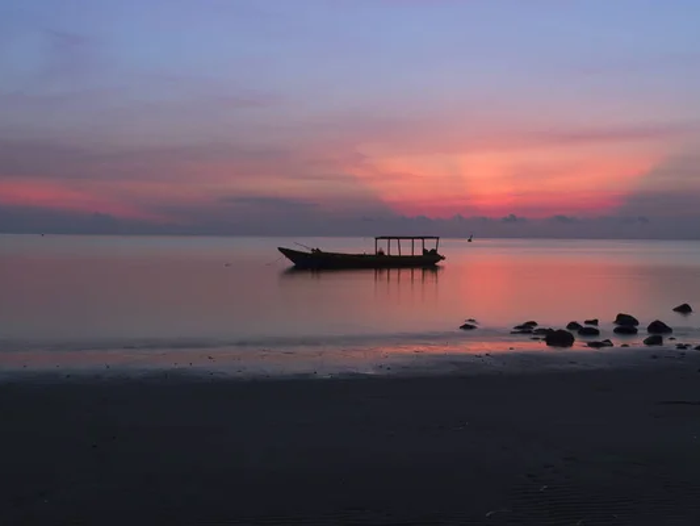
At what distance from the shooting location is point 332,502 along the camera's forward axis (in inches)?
287

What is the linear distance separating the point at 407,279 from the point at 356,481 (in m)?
53.7

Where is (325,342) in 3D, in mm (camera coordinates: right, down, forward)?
(-876, 2789, 23774)

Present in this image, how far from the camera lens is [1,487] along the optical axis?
7583mm

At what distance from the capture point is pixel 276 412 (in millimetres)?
11333

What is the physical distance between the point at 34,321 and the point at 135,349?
10270mm

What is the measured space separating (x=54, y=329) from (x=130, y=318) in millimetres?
4012

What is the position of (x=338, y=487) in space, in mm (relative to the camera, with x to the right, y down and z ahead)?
(-136, 2565, 7764)

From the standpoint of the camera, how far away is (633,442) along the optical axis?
31.5 feet

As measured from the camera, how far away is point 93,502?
23.6ft

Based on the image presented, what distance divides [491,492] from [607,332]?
1968 cm

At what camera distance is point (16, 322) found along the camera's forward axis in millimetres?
28580

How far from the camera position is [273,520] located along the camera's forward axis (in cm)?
684

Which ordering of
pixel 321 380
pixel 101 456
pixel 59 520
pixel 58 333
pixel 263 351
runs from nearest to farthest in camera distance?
pixel 59 520
pixel 101 456
pixel 321 380
pixel 263 351
pixel 58 333

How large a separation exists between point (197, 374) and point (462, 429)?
741 cm

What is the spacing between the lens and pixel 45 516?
269 inches

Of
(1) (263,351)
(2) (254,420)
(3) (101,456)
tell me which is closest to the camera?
(3) (101,456)

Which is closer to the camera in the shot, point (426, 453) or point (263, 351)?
point (426, 453)

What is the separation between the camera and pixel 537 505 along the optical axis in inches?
285

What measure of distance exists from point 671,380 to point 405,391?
19.1 feet

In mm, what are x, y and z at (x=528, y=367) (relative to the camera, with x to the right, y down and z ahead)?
(4299, 2515, 16366)

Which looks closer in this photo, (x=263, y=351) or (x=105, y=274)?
(x=263, y=351)

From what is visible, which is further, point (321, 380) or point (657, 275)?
point (657, 275)
